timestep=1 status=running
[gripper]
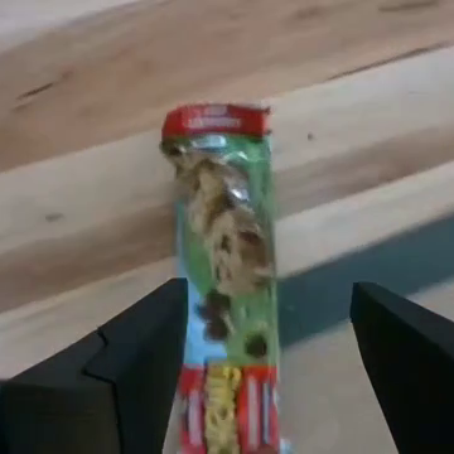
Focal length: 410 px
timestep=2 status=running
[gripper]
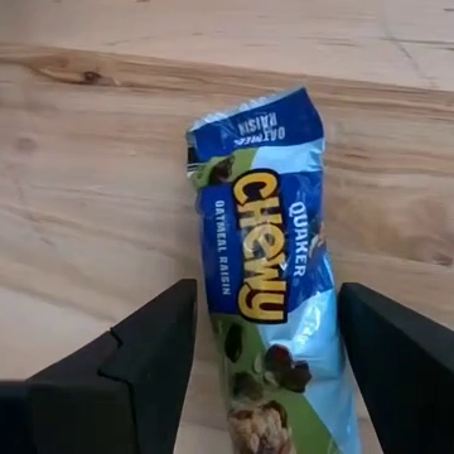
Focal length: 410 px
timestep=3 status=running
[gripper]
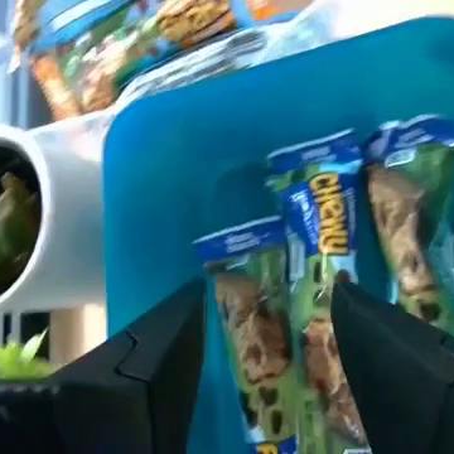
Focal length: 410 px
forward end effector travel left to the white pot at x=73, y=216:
0.055 metres.
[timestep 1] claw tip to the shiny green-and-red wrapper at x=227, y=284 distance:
0.039 metres.
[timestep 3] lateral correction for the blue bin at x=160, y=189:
Left.
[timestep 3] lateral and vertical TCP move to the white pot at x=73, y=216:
Left by 0.076 metres, then up by 0.007 metres.
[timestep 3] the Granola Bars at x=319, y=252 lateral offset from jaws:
Right by 0.021 metres.
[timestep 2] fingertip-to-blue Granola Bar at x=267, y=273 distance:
0.018 metres.
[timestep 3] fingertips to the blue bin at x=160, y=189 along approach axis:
0.078 metres.
